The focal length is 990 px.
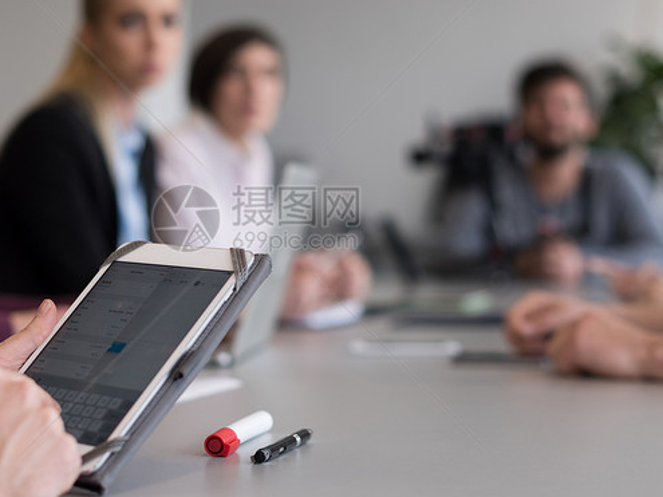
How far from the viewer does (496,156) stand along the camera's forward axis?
3.14 metres

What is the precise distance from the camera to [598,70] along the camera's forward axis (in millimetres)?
4531

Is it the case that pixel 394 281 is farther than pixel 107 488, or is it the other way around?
pixel 394 281

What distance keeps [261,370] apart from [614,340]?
1.47 ft

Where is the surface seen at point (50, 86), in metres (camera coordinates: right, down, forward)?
(-0.59, -0.34, 2.02)

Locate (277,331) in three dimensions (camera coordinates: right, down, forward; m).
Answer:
(-0.10, 0.15, 1.78)

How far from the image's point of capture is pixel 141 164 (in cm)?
174

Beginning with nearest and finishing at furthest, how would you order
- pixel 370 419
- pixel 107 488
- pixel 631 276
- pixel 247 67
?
pixel 107 488 < pixel 370 419 < pixel 631 276 < pixel 247 67

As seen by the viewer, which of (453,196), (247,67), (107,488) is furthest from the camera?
(453,196)

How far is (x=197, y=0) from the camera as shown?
4.74 meters

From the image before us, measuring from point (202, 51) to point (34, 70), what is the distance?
48cm

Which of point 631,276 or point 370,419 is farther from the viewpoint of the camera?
point 631,276

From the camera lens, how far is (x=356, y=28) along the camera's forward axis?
4.23m

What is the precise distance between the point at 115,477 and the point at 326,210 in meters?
0.49

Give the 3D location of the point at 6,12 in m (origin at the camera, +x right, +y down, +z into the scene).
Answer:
(-0.69, -0.50, 2.03)

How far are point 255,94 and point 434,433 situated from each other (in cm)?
193

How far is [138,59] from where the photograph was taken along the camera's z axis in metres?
2.03

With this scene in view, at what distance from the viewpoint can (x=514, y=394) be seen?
3.79 feet

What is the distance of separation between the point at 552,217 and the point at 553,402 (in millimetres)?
2291

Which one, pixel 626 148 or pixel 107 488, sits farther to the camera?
pixel 626 148

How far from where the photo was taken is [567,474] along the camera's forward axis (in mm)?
788

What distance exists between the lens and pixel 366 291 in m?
2.35

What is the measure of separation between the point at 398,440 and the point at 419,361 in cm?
56
